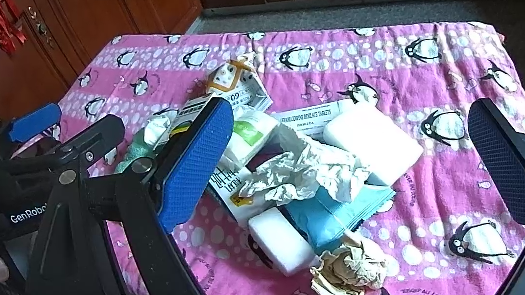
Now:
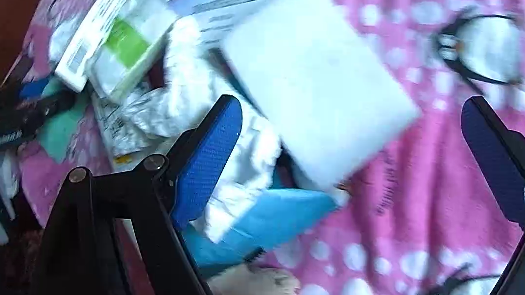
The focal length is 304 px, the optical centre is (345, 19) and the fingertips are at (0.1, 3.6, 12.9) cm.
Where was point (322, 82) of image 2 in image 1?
[380, 140]
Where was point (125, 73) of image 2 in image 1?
[250, 149]
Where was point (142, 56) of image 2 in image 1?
[259, 141]
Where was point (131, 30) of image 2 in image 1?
[249, 125]
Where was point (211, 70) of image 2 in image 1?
[317, 142]
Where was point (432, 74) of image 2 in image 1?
[422, 140]
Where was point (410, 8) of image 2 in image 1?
[406, 115]
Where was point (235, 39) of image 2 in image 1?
[333, 126]
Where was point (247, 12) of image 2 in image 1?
[324, 120]
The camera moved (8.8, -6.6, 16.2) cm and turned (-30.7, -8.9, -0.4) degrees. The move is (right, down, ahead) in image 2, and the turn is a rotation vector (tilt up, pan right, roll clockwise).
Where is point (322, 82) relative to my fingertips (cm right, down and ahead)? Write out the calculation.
Same point in image 1: (380, 140)
Lens distortion: too large to triangulate
Estimated depth ≈ 12.9 cm
Right of the camera = (x − centre x) × depth ÷ focal length = (322 − 345) × 12.9 ÷ 304 = -1.0 cm
Down from the camera = (y − centre y) × depth ÷ focal length = (82 − 19) × 12.9 ÷ 304 = 2.7 cm
Offset = (right, down, depth) − fingertips = (-1.0, 2.7, 12.9) − (0.1, 3.6, 12.9) = (-1.1, -0.9, 0.0) cm
If I closed now, would that point be between the fingertips? yes
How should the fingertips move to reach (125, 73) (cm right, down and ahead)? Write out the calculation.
Same point in image 1: (250, 149)
Lens distortion: too large to triangulate
Estimated depth ≈ 15.1 cm
Right of the camera ≈ -13.8 cm
Down from the camera ≈ 3.4 cm
Offset = (right, down, depth) − fingertips = (-13.8, 3.4, 15.1) − (0.1, 3.6, 12.9) = (-13.9, -0.2, 2.2) cm
If I closed now, would that point be between the fingertips? no
